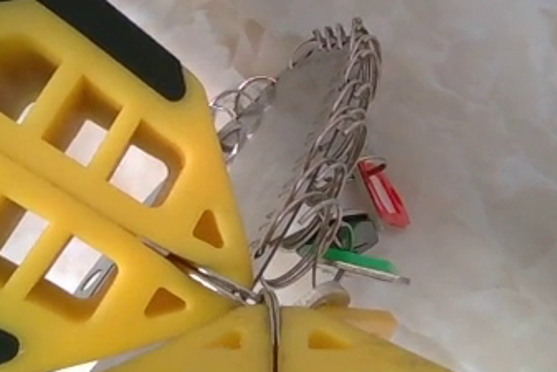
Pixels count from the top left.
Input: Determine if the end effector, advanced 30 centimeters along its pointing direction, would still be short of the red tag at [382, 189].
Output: no
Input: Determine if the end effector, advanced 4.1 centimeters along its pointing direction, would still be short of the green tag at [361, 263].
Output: yes
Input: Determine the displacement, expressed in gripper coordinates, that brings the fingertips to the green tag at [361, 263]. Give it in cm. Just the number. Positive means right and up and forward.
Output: (2.8, -6.7, 9.7)
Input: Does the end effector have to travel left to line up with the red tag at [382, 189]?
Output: no
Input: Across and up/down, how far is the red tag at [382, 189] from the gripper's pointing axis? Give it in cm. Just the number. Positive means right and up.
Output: (3.7, -5.3)
